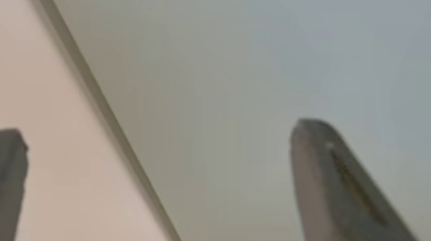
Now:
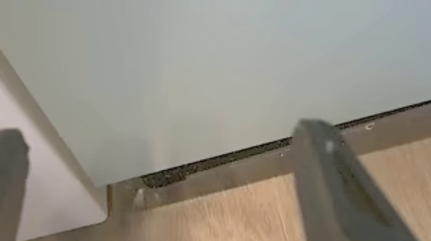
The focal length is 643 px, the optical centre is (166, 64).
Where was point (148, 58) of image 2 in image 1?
[259, 176]
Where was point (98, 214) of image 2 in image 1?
out of view
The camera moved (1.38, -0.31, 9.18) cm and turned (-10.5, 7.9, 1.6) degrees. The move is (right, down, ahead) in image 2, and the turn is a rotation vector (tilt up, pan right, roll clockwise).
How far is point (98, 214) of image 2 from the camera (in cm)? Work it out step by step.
Same point in image 1: out of view, so can't triangulate
Depth by eye ≈ 50.8 cm
